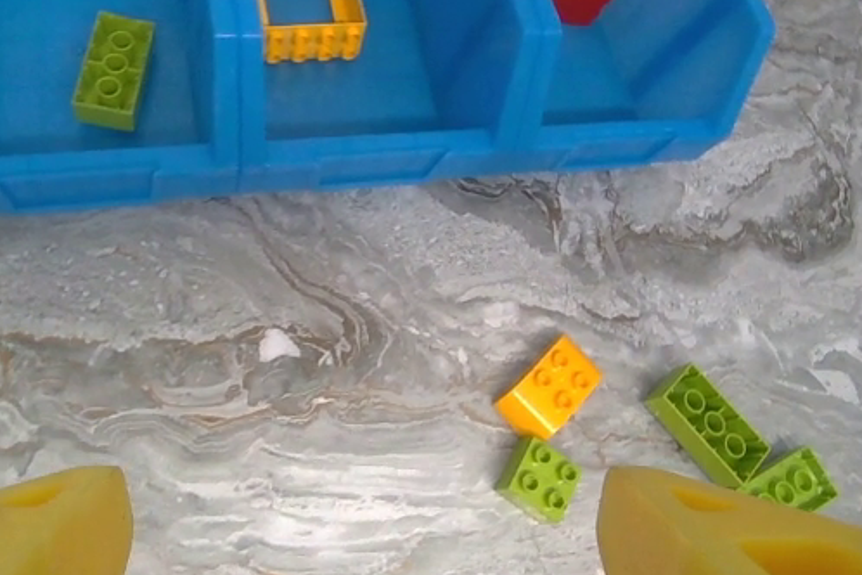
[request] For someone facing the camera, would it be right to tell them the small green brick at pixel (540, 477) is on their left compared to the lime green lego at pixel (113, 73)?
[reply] Yes.
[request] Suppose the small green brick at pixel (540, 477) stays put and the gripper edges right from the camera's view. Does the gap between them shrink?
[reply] Yes.
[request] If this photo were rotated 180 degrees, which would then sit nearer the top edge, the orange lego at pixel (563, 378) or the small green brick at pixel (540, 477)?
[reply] The small green brick.
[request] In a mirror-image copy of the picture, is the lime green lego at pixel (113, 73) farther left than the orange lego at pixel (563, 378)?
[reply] No.
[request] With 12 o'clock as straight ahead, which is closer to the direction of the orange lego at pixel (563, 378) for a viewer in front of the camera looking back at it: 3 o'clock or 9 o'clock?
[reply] 9 o'clock.
